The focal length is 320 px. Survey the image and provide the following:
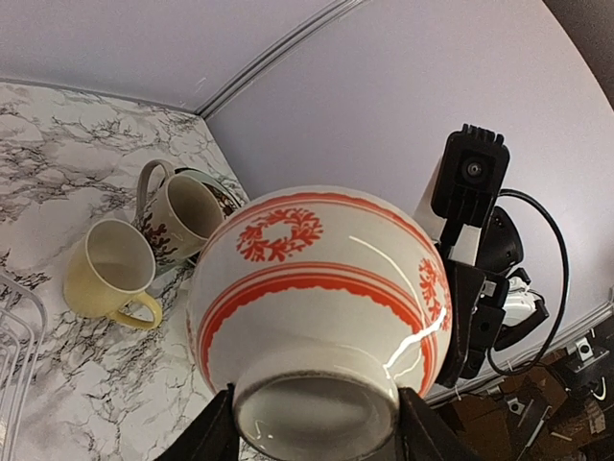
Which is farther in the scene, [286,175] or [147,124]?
[286,175]

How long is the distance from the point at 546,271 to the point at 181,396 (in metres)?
0.800

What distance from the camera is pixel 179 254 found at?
353 mm

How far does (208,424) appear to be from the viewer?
70 millimetres

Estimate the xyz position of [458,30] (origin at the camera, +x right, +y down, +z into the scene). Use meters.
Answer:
(0.347, -0.495, 0.616)

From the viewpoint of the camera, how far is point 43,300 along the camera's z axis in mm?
258

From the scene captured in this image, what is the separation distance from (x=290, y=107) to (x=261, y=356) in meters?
0.774

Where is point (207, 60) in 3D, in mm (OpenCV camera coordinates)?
(-240, -401, 635)

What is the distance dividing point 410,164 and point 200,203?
0.497 meters

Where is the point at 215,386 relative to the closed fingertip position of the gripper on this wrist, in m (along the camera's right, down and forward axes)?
(-0.035, -0.001, 0.008)

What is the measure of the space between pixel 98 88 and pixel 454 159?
0.638 meters

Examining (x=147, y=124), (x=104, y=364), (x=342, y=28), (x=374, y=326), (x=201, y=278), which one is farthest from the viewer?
(x=342, y=28)

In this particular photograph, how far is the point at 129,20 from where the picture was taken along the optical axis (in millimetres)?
394

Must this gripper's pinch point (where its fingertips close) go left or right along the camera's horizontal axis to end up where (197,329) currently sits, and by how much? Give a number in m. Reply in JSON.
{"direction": "left", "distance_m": 0.041}

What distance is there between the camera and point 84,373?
0.261 metres

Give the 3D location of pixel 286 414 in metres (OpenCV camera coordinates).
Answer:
(-0.008, 0.053, 0.086)

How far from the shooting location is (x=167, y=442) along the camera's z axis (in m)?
0.295

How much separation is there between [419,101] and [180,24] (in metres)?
0.537

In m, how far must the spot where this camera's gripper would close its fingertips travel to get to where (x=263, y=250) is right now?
0.052

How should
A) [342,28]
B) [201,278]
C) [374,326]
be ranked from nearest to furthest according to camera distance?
[374,326] → [201,278] → [342,28]

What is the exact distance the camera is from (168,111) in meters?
0.662

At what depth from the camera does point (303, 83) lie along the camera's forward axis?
74.9cm

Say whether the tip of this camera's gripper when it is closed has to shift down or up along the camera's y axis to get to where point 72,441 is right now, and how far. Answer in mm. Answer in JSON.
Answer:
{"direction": "down", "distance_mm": 142}

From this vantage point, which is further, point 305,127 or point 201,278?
point 305,127

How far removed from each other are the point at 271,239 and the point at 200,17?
0.608 m

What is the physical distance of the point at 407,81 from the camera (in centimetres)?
67.7

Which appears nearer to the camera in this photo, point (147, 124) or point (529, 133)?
point (147, 124)
